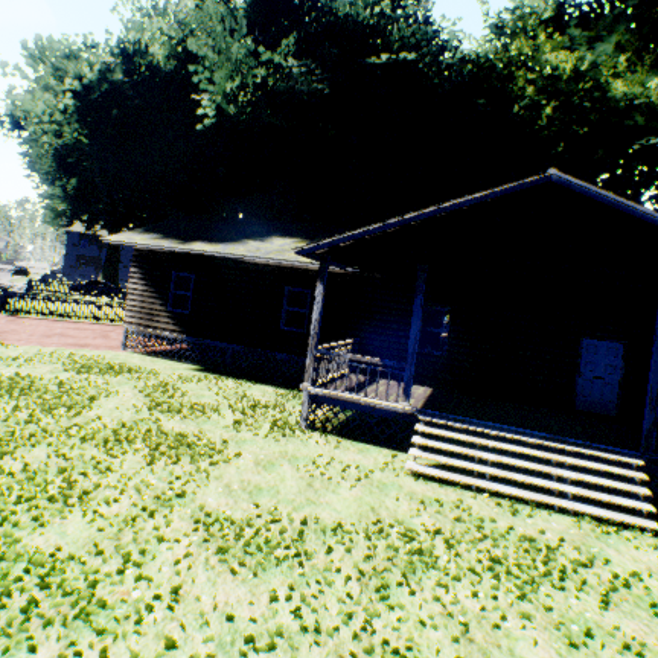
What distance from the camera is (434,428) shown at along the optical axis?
11408 mm

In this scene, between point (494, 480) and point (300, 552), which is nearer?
point (300, 552)

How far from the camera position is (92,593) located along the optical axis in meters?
5.34

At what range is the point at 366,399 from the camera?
39.6 feet

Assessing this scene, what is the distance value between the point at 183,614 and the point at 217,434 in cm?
608

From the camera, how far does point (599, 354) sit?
15.2 m

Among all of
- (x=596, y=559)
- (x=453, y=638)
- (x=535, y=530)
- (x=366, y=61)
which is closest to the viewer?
(x=453, y=638)

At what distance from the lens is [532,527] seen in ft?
28.8

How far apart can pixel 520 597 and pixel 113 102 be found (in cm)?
2271

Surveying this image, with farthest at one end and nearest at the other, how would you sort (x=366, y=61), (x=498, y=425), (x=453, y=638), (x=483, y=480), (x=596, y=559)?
(x=366, y=61) → (x=498, y=425) → (x=483, y=480) → (x=596, y=559) → (x=453, y=638)

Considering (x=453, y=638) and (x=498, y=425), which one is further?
(x=498, y=425)

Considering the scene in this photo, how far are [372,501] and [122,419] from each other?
6136 millimetres

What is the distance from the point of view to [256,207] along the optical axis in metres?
24.3

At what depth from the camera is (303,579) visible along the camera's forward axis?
6.25 metres

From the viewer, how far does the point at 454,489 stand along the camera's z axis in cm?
996

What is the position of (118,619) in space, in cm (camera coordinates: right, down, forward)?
(-209, 282, 503)

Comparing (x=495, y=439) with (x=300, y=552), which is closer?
(x=300, y=552)

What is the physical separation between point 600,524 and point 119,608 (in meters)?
8.22

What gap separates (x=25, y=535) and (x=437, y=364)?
1280cm

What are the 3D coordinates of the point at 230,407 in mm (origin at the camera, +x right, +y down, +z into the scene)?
(-2753, 2102, 13686)

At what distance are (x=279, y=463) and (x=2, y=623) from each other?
5651 mm

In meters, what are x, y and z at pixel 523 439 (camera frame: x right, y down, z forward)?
(4.13, 2.30, 10.85)

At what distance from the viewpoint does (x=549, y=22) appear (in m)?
30.4
